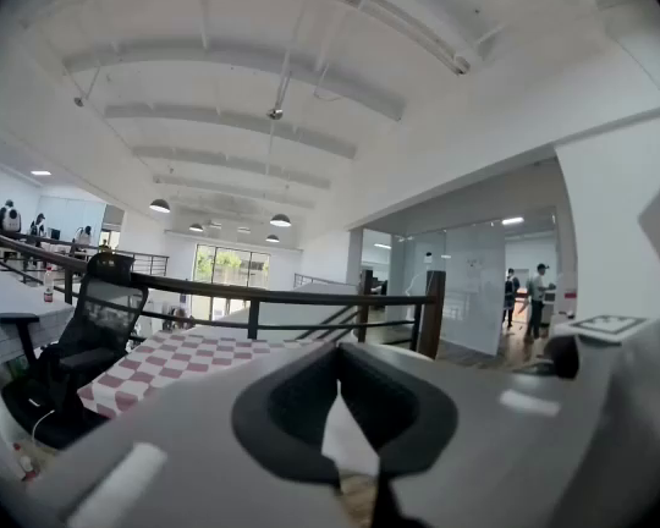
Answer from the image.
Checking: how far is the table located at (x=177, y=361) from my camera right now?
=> ~590 mm
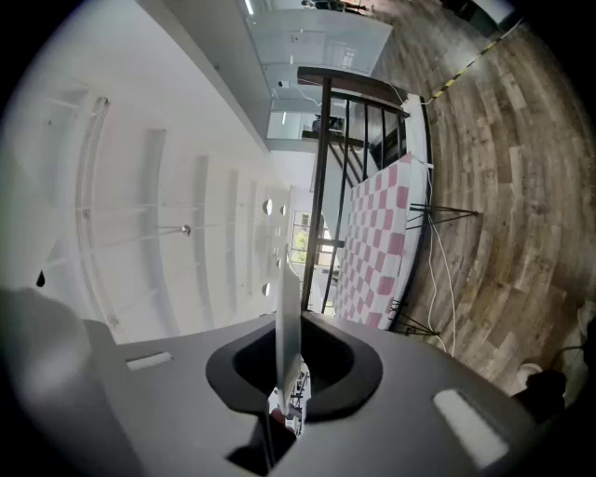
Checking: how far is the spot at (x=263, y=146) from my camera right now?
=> ~2751 mm
